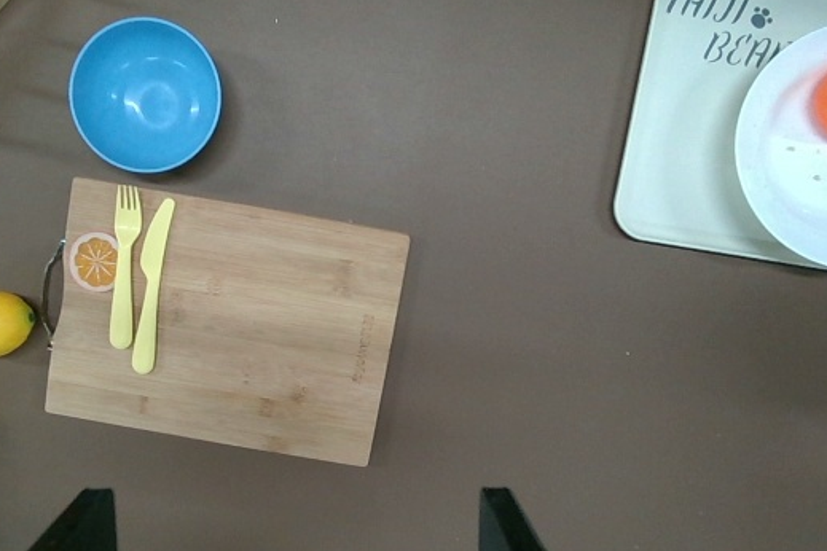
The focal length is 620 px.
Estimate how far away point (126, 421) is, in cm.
61.8
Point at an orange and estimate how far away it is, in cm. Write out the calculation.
Pixel: (94, 252)
Opposite edges: (93, 233), (93, 290)
Apparent size = 290 - 233 = 57 px
Actual size ≈ 5.6 cm
Distance = focal length × actual size / apparent size = 620 × 5.6 / 57 = 60.9 cm
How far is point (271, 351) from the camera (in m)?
0.61
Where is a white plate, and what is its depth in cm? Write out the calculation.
Pixel: (787, 164)
Opposite edges: (788, 46), (788, 247)
Apparent size = 247 - 46 = 201 px
Actual size ≈ 19.1 cm
Distance = focal length × actual size / apparent size = 620 × 19.1 / 201 = 58.9 cm
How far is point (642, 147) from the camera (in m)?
0.60
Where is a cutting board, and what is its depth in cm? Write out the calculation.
Pixel: (278, 301)
Opposite edges: (62, 295), (389, 351)
Apparent size = √((389 - 62)² + (351 - 295)²) = 332 px
Actual size ≈ 32.5 cm
Distance = focal length × actual size / apparent size = 620 × 32.5 / 332 = 60.7 cm
